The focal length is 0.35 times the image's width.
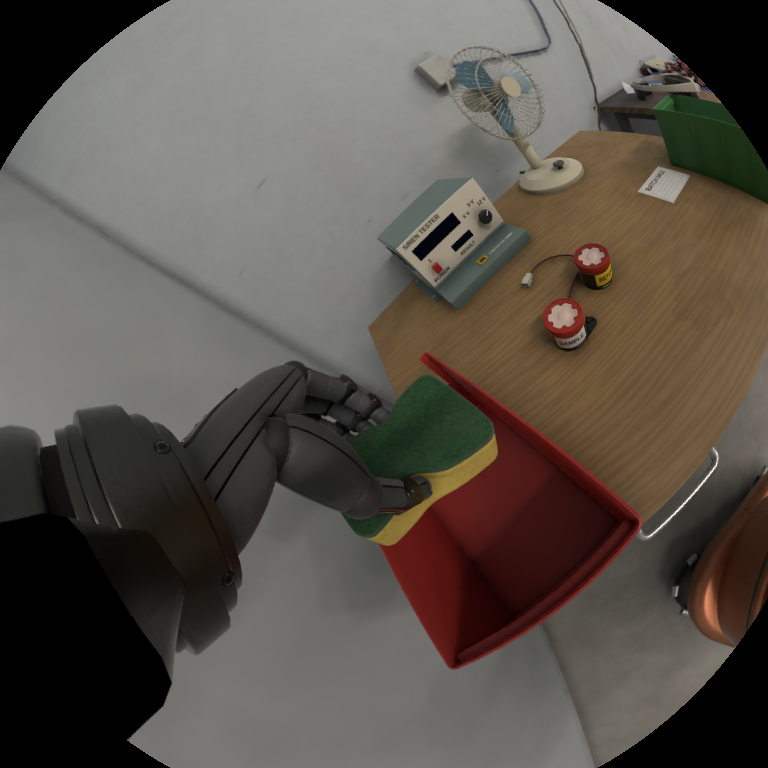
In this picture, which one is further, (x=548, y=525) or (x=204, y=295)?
(x=204, y=295)

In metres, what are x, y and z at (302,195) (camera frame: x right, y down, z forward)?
(-0.191, -0.441, 0.490)

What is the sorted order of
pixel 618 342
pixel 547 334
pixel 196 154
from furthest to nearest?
1. pixel 196 154
2. pixel 547 334
3. pixel 618 342

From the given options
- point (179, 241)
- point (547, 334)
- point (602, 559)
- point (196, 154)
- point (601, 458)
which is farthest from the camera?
point (179, 241)

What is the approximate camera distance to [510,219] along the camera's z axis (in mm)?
439

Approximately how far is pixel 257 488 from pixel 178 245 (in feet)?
2.41

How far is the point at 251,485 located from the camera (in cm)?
5.8

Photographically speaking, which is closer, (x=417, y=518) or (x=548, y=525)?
(x=417, y=518)

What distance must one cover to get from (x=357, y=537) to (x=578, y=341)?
0.46 meters

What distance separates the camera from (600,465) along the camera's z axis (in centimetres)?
18.9

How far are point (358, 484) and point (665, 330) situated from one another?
34.4cm

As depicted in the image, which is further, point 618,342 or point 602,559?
point 618,342

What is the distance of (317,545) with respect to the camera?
35.2cm

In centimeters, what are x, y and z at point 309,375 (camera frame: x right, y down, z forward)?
(-3.6, -0.4, 12.3)

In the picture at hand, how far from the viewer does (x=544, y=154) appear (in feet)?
1.60

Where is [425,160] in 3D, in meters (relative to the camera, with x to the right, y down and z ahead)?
(0.103, -0.556, 0.489)

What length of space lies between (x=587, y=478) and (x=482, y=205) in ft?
1.52

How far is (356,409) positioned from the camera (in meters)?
0.16

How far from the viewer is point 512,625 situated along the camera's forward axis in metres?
0.10

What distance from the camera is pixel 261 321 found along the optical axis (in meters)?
0.67

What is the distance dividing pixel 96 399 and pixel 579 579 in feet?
1.73

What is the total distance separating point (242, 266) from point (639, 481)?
0.81 metres

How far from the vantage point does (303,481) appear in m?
0.07
